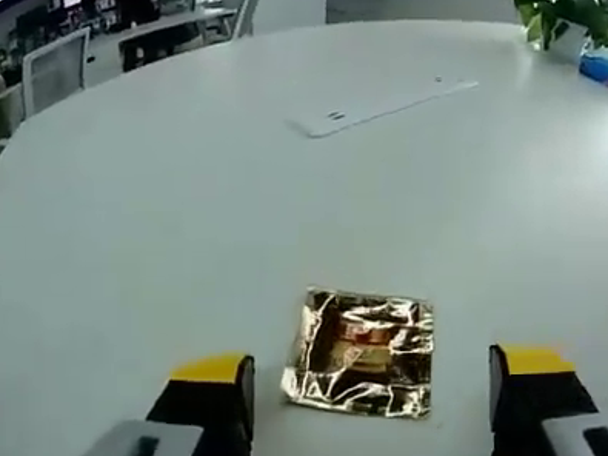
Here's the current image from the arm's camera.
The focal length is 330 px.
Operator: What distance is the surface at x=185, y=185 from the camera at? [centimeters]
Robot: About 25.0 centimeters.
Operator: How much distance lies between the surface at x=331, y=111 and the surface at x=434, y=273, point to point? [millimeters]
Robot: Best guess: 226 millimeters.
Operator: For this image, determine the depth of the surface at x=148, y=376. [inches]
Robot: 5.4 inches from the camera.
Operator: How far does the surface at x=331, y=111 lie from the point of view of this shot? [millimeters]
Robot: I'd say 331 millimeters.
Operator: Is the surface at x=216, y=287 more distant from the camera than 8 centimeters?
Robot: yes
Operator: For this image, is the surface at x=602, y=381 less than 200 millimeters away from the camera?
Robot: yes
